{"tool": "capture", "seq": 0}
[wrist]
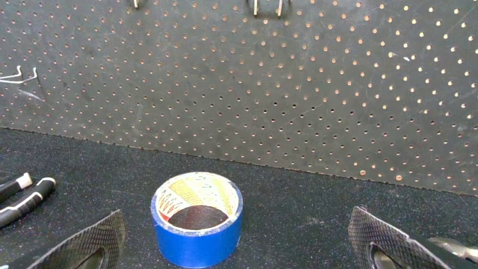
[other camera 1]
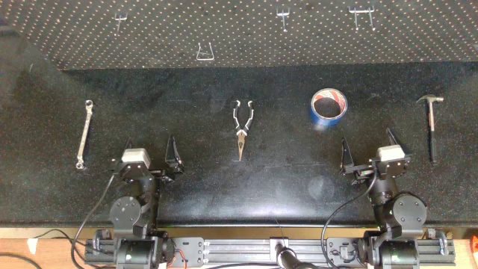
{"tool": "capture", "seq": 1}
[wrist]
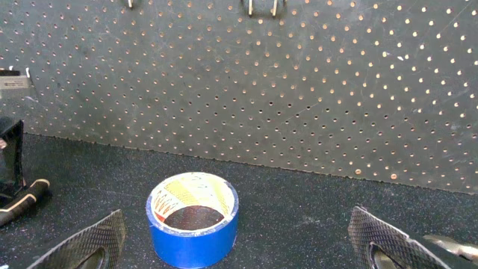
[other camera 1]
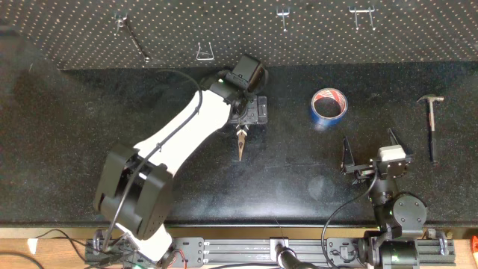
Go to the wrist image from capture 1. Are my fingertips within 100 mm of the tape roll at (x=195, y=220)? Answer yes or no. no
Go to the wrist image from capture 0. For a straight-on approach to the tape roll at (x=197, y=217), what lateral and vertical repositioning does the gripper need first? 49 mm to the left and 140 mm down.
